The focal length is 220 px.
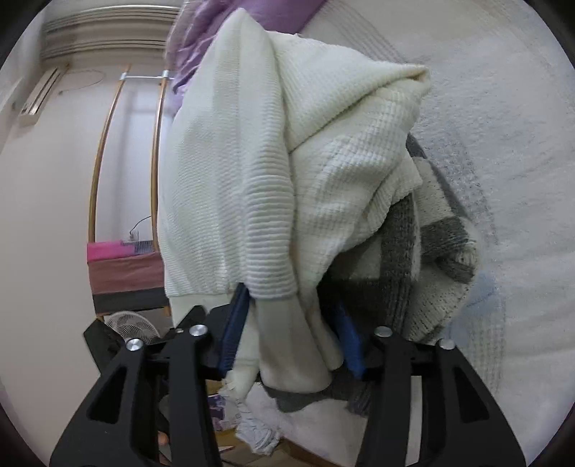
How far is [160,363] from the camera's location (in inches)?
2.56

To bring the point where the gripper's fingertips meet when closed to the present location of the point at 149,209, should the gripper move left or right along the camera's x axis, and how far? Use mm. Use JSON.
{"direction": "left", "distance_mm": 1160}

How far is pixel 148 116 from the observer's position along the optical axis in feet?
6.028

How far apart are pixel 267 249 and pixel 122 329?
1.411m

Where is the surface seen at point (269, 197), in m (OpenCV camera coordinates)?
(-0.008, -0.016, 0.097)

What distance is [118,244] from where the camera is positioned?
130.2 centimetres

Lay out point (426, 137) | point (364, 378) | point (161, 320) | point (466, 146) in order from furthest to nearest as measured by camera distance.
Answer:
point (161, 320) > point (426, 137) > point (466, 146) > point (364, 378)

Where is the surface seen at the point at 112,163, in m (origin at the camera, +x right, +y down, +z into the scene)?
(-1.597, -0.642, 1.487)

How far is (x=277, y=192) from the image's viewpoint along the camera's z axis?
0.097m

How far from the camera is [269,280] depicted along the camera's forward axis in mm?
100

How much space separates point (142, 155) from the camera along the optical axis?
1.699 meters

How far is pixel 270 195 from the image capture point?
0.097 metres

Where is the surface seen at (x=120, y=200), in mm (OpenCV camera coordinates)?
(-1401, -278, 1460)

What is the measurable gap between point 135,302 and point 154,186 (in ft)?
2.628

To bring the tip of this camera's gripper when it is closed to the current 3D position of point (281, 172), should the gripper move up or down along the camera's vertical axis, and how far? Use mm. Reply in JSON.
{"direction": "up", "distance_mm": 64}

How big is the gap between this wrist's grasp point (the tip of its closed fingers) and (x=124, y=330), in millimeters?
1383

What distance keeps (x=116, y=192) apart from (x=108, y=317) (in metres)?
1.078

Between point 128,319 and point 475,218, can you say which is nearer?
point 475,218

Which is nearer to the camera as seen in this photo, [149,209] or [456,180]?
[456,180]

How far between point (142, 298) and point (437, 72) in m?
1.542

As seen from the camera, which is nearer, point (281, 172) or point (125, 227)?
point (281, 172)

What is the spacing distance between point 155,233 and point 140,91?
2044 millimetres

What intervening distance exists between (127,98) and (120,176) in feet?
3.763

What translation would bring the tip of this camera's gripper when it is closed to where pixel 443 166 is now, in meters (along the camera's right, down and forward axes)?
(0.148, -0.101, 0.036)

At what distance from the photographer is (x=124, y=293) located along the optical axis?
106.4cm

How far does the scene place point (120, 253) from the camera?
1239 mm

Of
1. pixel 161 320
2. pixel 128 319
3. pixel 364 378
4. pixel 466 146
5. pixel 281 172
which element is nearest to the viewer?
pixel 364 378
